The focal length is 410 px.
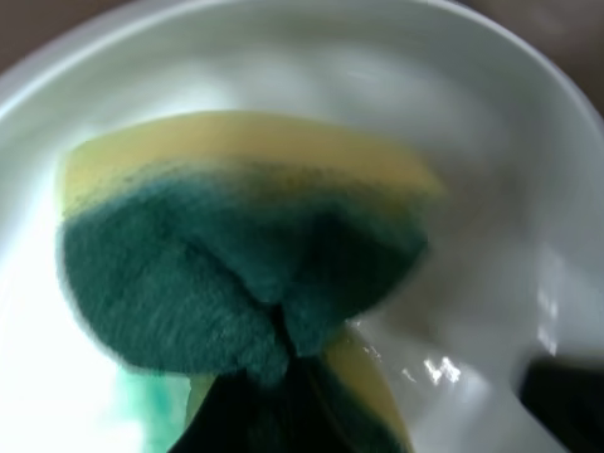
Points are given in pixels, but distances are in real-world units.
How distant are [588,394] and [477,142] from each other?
8.1cm

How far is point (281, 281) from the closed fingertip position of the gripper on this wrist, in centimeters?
2.2

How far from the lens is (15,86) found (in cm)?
7.9

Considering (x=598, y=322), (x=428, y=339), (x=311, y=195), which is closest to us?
(x=311, y=195)

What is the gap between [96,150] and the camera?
0.309 ft

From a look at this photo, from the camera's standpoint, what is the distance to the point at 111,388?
10.8 centimetres

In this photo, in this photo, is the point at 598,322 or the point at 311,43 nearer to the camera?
the point at 311,43

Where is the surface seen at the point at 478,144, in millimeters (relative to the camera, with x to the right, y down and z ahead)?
(50, -23, 120)

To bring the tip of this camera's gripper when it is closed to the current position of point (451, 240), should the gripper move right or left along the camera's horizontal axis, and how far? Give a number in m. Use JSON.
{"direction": "right", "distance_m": 0.054}

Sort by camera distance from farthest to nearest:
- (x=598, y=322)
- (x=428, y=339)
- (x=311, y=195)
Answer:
1. (x=598, y=322)
2. (x=428, y=339)
3. (x=311, y=195)

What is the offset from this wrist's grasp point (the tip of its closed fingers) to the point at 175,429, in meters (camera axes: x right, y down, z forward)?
(-0.026, 0.023, 0.016)

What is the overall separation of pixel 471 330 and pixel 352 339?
0.142 ft

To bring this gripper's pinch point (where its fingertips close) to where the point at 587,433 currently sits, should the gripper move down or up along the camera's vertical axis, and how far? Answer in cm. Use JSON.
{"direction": "down", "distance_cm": 2.6}

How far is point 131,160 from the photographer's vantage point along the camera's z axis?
9.4 centimetres

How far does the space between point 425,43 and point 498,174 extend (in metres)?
0.05

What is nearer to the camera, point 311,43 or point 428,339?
point 311,43

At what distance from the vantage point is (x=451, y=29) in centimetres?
10.2

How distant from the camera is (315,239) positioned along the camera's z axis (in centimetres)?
10.3

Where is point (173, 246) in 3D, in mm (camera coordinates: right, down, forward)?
(-30, 5, 94)

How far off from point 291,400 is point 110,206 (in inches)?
2.35

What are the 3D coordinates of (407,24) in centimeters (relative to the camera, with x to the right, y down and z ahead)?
(2.5, -4.8, 9.9)

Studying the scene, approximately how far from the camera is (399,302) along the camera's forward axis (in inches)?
5.03

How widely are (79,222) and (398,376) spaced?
0.10 m

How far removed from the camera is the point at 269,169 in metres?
0.10

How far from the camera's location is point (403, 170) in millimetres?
118

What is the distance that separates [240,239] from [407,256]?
5.3 cm

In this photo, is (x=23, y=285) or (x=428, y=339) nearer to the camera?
(x=23, y=285)
